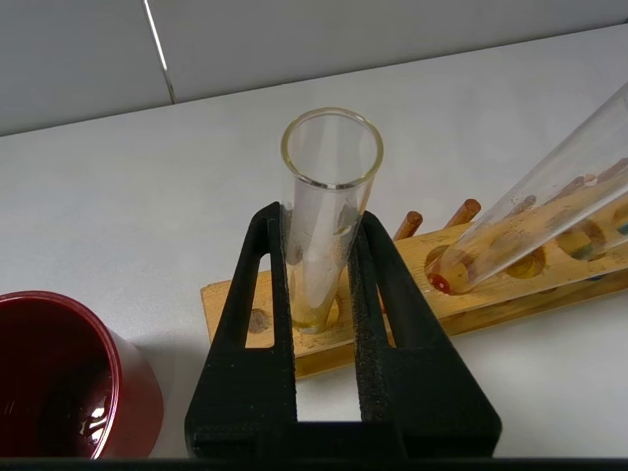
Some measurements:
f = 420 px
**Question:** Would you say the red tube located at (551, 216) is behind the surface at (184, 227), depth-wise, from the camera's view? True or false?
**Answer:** False

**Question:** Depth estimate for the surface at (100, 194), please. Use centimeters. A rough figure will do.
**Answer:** 29 cm

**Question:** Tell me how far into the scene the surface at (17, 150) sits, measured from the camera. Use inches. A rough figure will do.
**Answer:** 12 in

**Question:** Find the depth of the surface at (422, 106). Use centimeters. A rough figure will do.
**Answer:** 34 cm

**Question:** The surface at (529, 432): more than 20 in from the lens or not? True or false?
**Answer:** False

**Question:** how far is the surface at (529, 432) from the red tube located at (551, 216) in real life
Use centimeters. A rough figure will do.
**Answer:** 16 cm

